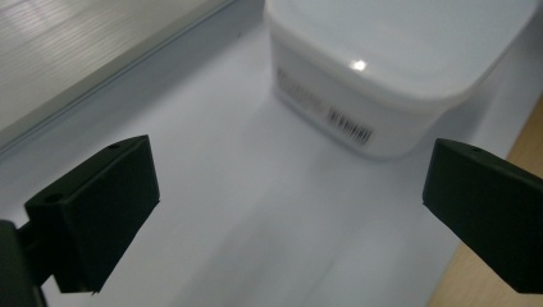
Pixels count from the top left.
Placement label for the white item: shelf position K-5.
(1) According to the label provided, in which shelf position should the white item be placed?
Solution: Shelf position K-5
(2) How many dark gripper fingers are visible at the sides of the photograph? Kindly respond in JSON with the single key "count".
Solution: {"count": 2}
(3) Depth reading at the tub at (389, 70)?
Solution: The tub at (389, 70) appears at a camera distance of 118 millimetres.
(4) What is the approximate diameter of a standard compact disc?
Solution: A standard compact disc is approximately 12 centimetres in diameter.
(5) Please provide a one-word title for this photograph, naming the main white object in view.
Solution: Tub
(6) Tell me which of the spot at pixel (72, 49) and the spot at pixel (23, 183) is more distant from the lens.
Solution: From the camera's viewpoint, the farther of the spot at pixel (72, 49) and the spot at pixel (23, 183) is the spot at pixel (72, 49).
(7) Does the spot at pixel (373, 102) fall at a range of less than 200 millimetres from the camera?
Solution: yes
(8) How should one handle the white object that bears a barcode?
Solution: It should be held gently by its opposite sides and kept level, with care taken not to squeeze it too firmly.
